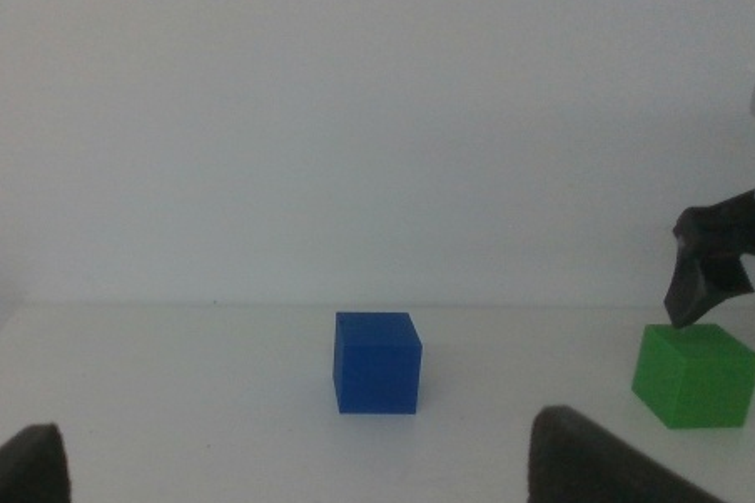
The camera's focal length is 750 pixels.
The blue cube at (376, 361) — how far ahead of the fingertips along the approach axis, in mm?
About 328 mm

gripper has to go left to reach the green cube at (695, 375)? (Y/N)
N

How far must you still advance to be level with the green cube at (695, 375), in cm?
About 30.9 cm

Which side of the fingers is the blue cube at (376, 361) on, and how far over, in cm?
5.8 cm right

